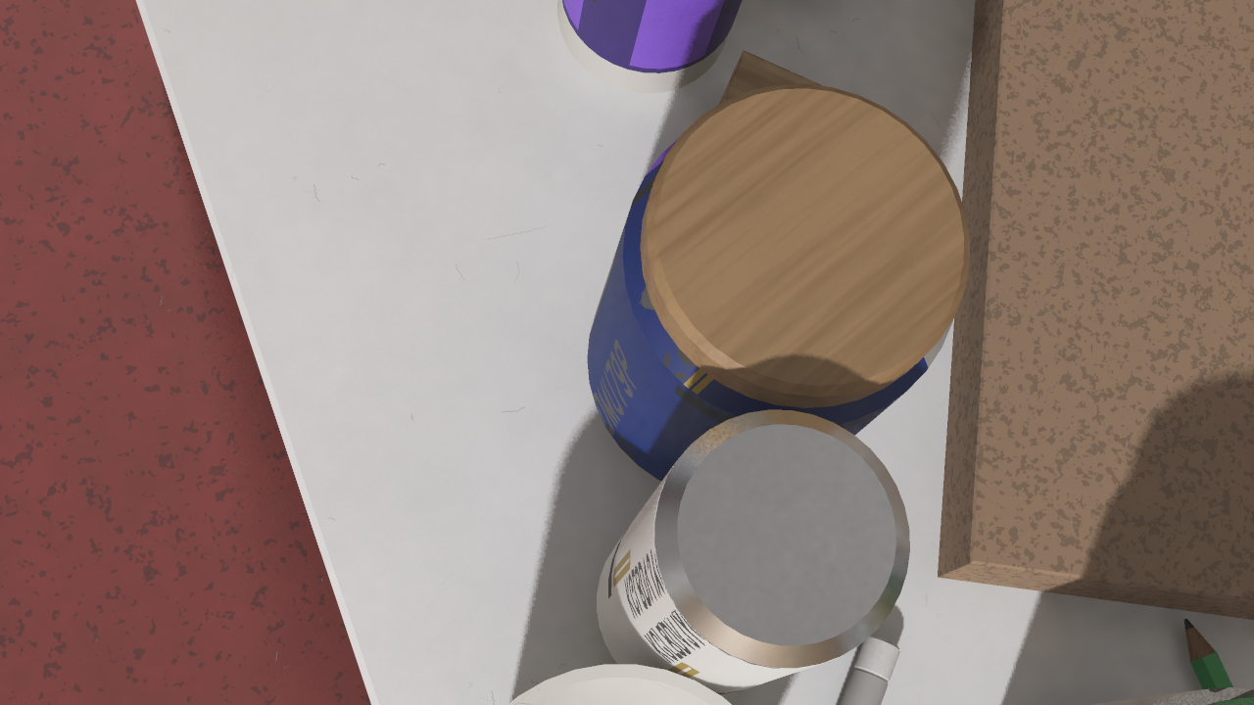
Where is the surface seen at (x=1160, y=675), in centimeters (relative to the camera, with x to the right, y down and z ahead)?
(15.2, 9.2, 47.0)

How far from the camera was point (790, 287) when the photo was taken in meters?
0.360

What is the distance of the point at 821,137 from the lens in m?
0.370

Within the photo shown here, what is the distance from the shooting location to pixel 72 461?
3.459 feet

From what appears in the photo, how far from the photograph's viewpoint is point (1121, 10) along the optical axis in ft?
1.603

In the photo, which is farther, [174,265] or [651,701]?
[174,265]

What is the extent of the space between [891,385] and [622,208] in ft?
0.454

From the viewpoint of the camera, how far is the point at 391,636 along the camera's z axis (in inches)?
17.67

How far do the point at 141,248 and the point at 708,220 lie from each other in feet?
2.656

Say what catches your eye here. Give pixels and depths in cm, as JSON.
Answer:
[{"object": "jar", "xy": [777, 272], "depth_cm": 36.1}]

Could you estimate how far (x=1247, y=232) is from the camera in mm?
475

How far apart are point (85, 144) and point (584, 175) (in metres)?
0.718

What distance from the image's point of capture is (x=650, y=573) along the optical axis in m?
0.343

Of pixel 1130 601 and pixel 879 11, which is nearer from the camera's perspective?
pixel 1130 601

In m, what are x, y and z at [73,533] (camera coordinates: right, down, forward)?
(-0.351, 0.115, 1.043)

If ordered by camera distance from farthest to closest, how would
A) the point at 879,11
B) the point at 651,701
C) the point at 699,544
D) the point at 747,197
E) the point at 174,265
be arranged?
the point at 174,265, the point at 879,11, the point at 651,701, the point at 747,197, the point at 699,544

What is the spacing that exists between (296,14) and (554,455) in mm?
155

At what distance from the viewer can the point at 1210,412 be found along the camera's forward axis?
45.9cm
